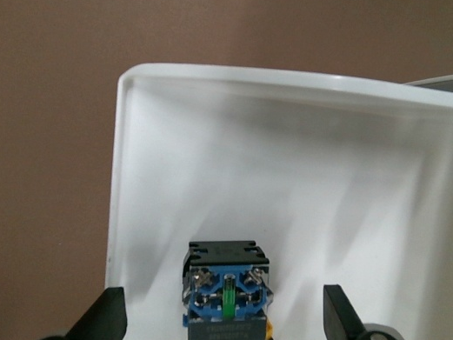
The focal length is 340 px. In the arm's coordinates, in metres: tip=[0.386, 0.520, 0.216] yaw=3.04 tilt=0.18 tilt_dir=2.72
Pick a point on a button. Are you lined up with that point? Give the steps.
Button: pixel (225, 328)
Where the gripper would land: (224, 291)
Error right in the image ≈ -0.002 m
Error up in the image ≈ -0.001 m
Image right, in the arm's axes = (cos(yaw), sin(yaw)) = (cos(3.04), sin(3.04)) = (-0.995, 0.101)
Image up, in the arm's axes = (-sin(yaw), cos(yaw)) = (-0.101, -0.995)
Move = error right × image right + error up × image up = -0.002 × (-0.995, 0.101) + (-0.001) × (-0.101, -0.995) = (0.002, 0.001) m
Target = tip + move = (0.386, 0.520) + (0.002, 0.001) = (0.388, 0.521) m
Distance to move = √(0.002² + 0.001²) = 0.002 m
Lined up (within 0.02 m)? 0.002 < 0.02, so yes
